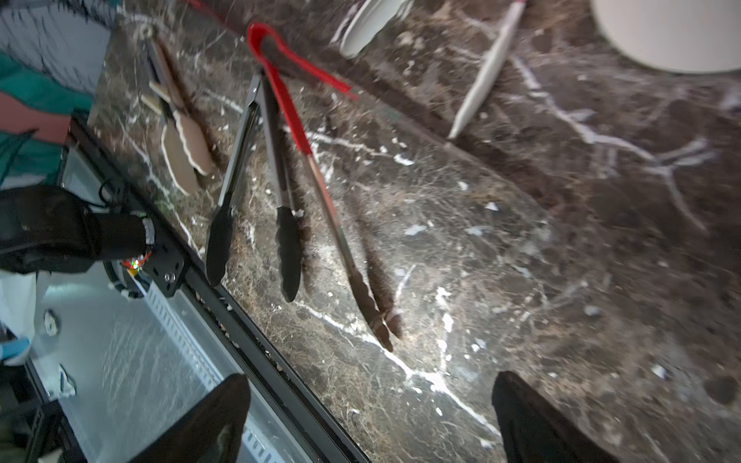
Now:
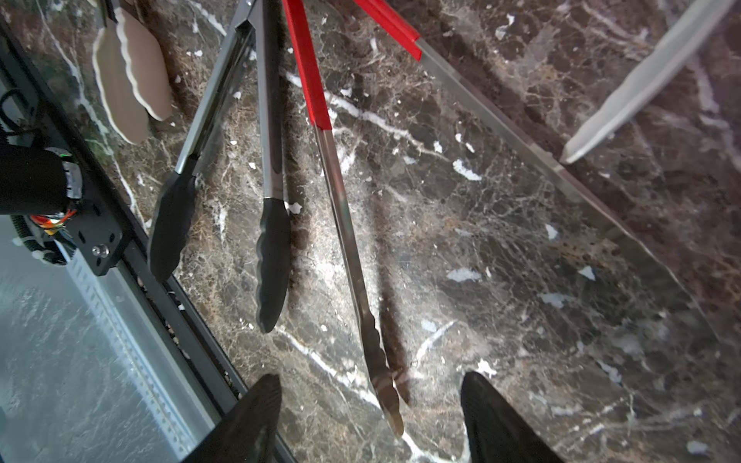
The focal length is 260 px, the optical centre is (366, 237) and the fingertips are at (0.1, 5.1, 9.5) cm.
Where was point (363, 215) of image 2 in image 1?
[344, 206]
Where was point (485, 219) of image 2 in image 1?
[421, 188]
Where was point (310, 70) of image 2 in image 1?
[293, 120]
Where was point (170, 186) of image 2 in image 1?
[215, 215]
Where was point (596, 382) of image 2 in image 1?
[516, 281]
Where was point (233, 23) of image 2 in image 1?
[246, 104]
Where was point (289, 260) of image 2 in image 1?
[300, 250]
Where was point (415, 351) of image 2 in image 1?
[394, 293]
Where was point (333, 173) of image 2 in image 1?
[316, 179]
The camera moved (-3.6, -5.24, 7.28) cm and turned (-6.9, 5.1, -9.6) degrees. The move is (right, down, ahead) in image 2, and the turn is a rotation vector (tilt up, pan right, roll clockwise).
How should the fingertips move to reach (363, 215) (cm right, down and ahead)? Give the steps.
Same point in image 1: (344, 206)
Lens distortion: small
Without the rotation = (344, 206) rotated by (6.9, -5.1, 9.6) degrees = (328, 168)
Disparity in y = 168 - 215 = -47 px
Pixels from centre = 168 - 237 = -69 px
Depth = (focal length * move down - pixels from centre * move ahead) / disparity = (260 * (-5.24) - (-69) * 7.28) / (-47) = (-1362.4 - (-502.32)) / (-47) = -860.08 / (-47) = 18.3 cm
Right of the camera = (x - centre x) * depth / focal length = (363 - 366) * 18.3 / 260 = -0.2 cm
Down from the camera = (y - centre y) * depth / focal length = (215 - 237) * 18.3 / 260 = -1.5 cm
From the fingertips = (right, down, depth) - fingertips = (-0.2, -1.5, 18.3) - (0.1, 5.1, 9.5) = (-0.3, -6.6, 8.8) cm
If I closed now, would that point be between the fingertips? no
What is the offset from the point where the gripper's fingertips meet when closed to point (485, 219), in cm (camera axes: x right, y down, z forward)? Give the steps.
Same point in image 1: (421, 188)
Lens distortion: small
Without the rotation = (421, 188) rotated by (6.9, -5.1, 9.6) degrees = (409, 164)
Disparity in x = 409 - 485 = -76 px
Pixels from centre = 409 - 366 = 43 px
Depth = (focal length * move right - pixels from centre * move ahead) / disparity = (260 * (-3.6) - 43 * 7.28) / (-76) = (-936 - 313.04) / (-76) = -1249.04 / (-76) = 16.4 cm
Right of the camera = (x - centre x) * depth / focal length = (485 - 366) * 16.4 / 260 = 7.5 cm
Down from the camera = (y - centre y) * depth / focal length = (219 - 237) * 16.4 / 260 = -1.1 cm
From the fingertips = (right, down, depth) - fingertips = (7.5, -1.1, 16.4) - (0.1, 5.1, 9.5) = (7.4, -6.2, 6.9) cm
If I closed now, would that point be between the fingertips? no
